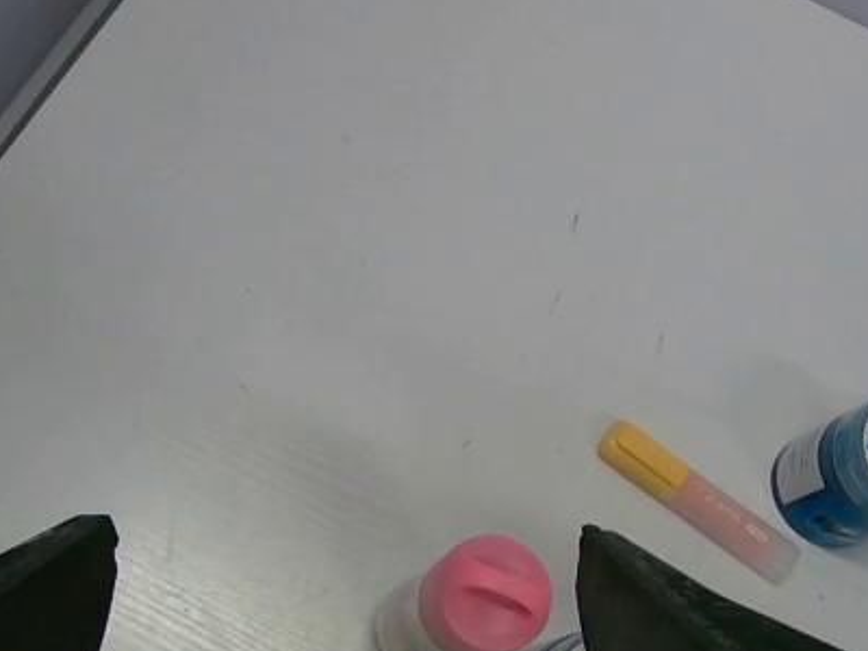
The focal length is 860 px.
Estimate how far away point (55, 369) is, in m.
0.419
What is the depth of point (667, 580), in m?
0.112
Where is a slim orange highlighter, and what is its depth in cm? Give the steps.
Location: (628, 450)
Opposite edges: (606, 432), (792, 570)
Size in the image = √((792 - 606)² + (570 - 432)²) = 232 px
True size ≈ 12.1 cm
Depth = focal length × true size / size in the image = 860 × 12.1 / 232 = 44.9 cm
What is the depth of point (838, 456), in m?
0.411
